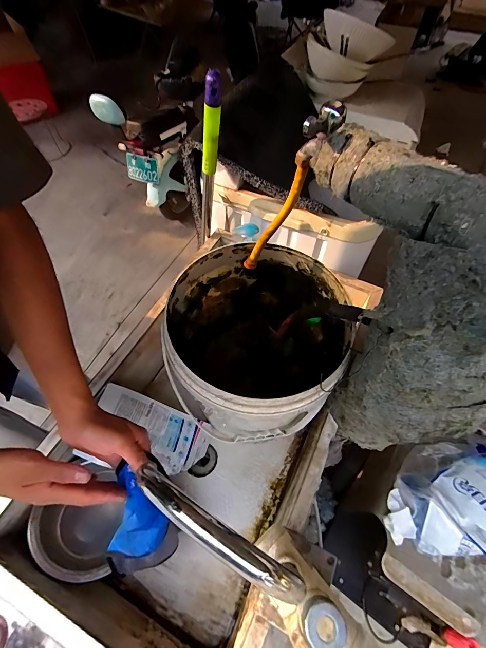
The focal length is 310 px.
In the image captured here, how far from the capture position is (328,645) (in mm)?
298

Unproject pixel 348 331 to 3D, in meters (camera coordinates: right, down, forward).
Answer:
(0.167, 0.013, 0.489)

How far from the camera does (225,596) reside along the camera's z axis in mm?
570

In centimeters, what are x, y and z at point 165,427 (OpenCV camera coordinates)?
(-16.5, 22.0, 65.4)

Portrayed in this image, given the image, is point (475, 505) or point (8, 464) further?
point (475, 505)

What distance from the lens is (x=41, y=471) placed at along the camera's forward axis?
0.349 meters

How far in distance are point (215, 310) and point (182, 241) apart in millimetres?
1258

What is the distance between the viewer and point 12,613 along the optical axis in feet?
2.337

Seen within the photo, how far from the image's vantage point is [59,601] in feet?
1.466

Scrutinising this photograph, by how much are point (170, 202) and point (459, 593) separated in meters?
1.932

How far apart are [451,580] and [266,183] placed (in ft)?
3.136

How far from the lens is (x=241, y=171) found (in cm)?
63.2

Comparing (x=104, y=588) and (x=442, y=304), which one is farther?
(x=104, y=588)

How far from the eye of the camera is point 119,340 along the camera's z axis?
4.809ft

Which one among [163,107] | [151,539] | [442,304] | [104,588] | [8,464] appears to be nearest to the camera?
[442,304]

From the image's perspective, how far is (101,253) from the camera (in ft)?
5.785

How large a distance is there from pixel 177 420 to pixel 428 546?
2.102 feet

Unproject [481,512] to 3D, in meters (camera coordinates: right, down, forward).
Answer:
(0.531, 0.420, 0.688)

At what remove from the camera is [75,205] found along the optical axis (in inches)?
76.51

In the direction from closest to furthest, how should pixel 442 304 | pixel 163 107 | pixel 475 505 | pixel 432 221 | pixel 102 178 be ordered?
pixel 442 304 → pixel 432 221 → pixel 475 505 → pixel 163 107 → pixel 102 178

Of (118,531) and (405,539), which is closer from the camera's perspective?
(118,531)

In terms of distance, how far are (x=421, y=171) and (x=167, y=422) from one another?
1.989ft

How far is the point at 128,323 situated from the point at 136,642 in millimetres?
1219
